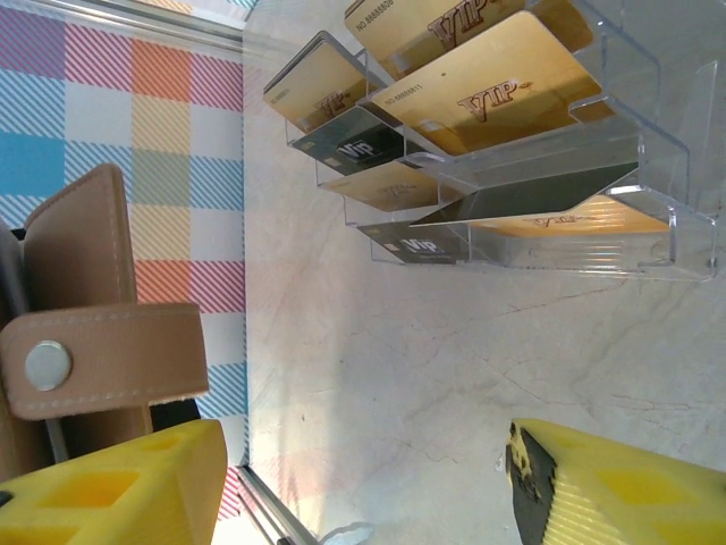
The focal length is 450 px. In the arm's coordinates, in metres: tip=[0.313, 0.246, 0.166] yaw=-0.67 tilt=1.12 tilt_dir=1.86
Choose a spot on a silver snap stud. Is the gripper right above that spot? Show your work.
Silver snap stud: pixel (49, 358)
Spot straight below the gripper: (708, 379)
Gap right in the image ≈ -0.029 m
Gap up in the image ≈ 0.018 m
Image right, in the arm's axes = (cos(yaw), sin(yaw)) = (cos(-0.67), sin(-0.67)) = (0.784, -0.621)
Image up, in the arm's axes = (-sin(yaw), cos(yaw)) = (0.621, 0.784)
Move = gap right · image right + gap up · image up = -0.029 · (0.784, -0.621) + 0.018 · (0.621, 0.784) = (-0.012, 0.032) m
New position = tip + move = (0.313, 0.246) + (-0.012, 0.032) = (0.301, 0.278) m
Distance to move = √((-0.012)² + 0.032²) = 0.034 m
Lined up (within 0.02 m)? 0.034 ≥ 0.02, so no
